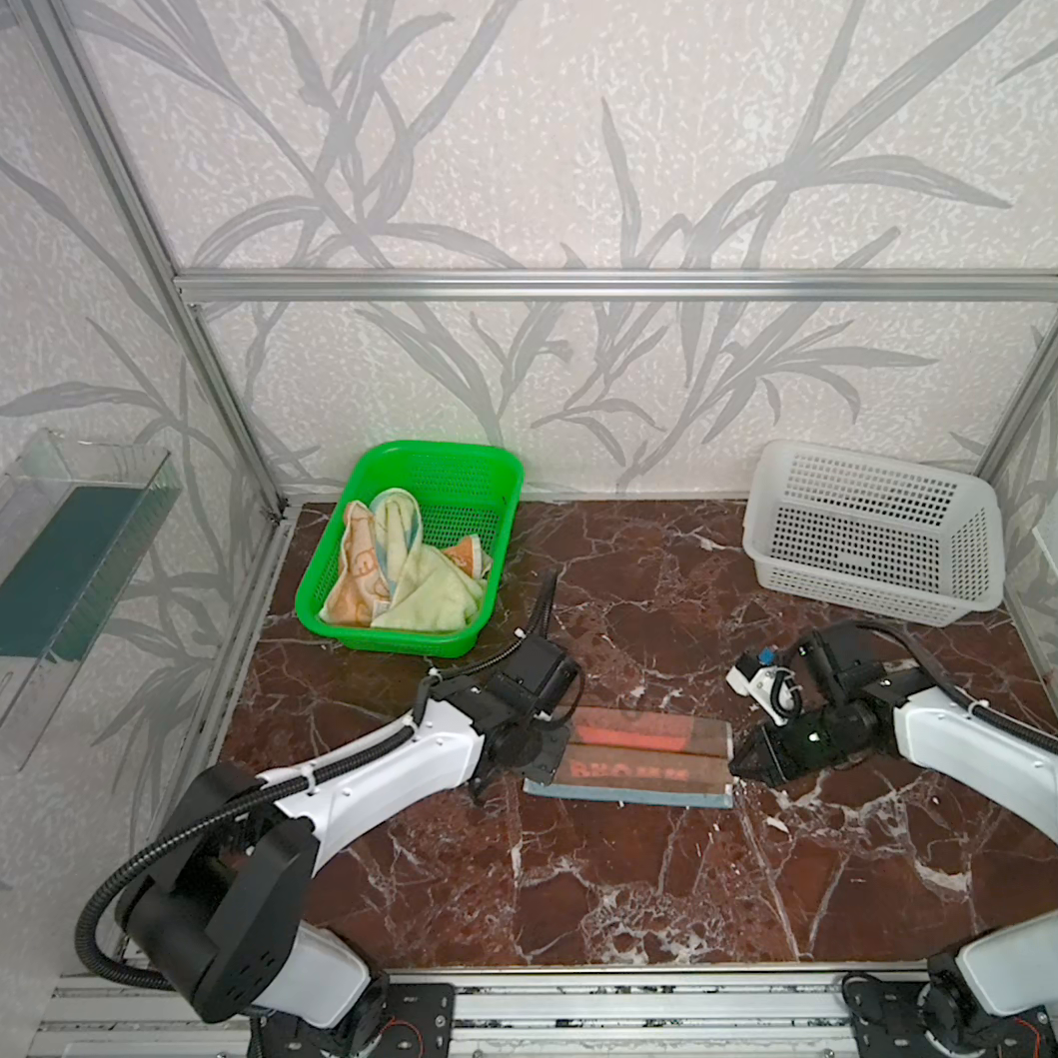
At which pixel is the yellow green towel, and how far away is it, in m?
(429, 589), 1.038 m
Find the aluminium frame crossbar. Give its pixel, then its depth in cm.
(584, 284), 96.7 cm
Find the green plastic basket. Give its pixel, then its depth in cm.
(410, 557), 106.6 cm
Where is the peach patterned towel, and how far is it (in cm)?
(360, 590), 103.4 cm
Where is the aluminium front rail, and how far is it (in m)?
(497, 1022), 0.766 m
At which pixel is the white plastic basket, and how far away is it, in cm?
(920, 542), 117.5 cm
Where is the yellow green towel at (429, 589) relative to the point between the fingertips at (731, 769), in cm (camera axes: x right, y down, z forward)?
-39.6, -20.7, 16.8
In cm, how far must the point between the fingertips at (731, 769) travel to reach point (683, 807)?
8.5
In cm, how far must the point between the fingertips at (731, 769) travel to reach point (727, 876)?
12.1
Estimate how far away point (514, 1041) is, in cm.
74.6
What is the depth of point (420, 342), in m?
1.051
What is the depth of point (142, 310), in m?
0.933
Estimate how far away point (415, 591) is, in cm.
103.0
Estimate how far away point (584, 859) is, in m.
0.866
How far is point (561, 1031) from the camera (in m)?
0.767
